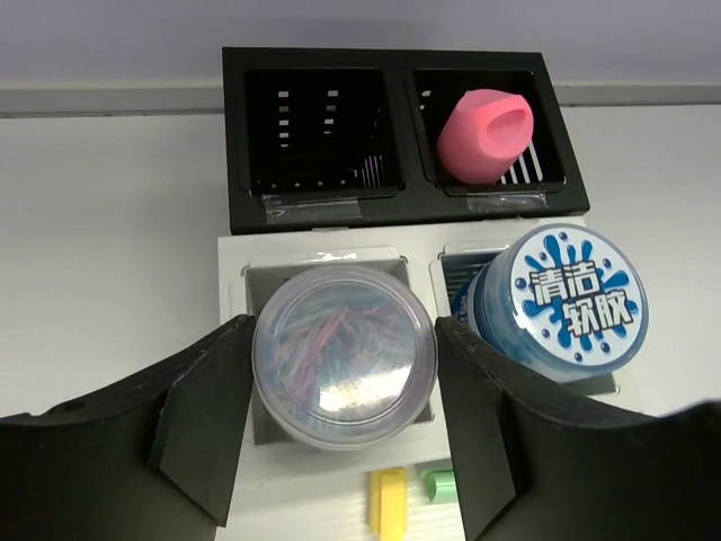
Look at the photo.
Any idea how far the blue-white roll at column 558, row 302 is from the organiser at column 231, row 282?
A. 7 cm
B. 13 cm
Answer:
B
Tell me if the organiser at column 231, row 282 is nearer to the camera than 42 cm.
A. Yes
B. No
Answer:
A
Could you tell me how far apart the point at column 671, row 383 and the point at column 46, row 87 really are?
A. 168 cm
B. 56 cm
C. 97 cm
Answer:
B
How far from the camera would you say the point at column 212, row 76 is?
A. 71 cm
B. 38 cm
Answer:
B
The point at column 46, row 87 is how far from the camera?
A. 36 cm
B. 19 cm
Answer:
A
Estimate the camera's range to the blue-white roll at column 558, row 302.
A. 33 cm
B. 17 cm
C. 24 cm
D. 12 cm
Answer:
B
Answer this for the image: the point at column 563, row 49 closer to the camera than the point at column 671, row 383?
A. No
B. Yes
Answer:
A
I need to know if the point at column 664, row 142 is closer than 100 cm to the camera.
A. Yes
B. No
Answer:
A
